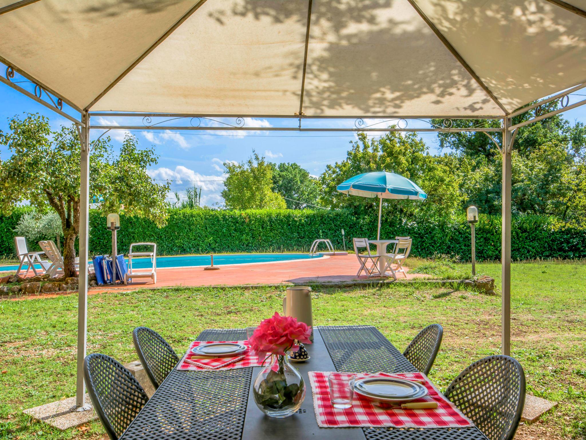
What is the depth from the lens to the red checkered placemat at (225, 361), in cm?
180.7
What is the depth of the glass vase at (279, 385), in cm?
125.0
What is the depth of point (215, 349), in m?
1.948
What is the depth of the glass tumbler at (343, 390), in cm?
138.3
